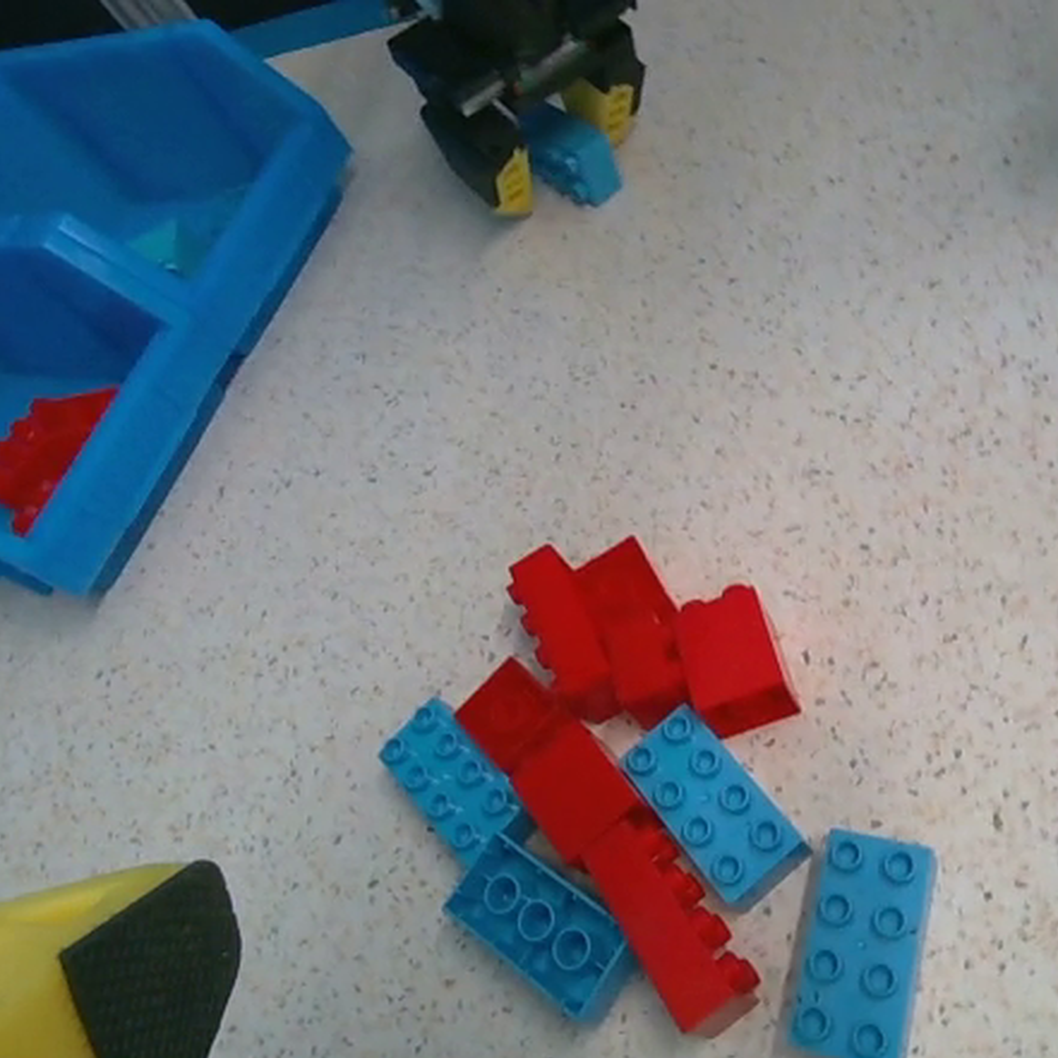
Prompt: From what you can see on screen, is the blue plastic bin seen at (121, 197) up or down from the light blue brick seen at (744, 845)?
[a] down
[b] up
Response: b

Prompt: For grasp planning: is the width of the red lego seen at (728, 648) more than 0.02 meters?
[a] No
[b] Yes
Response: b

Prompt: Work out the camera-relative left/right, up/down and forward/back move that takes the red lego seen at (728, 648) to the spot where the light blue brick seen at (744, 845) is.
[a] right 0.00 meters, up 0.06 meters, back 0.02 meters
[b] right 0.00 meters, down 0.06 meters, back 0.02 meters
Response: b

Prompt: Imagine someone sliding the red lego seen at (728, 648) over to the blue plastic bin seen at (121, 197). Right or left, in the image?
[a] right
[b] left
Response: b

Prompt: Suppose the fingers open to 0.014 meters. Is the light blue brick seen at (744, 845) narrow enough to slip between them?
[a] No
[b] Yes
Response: a

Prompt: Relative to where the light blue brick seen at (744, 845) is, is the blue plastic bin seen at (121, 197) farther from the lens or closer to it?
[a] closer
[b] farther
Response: b

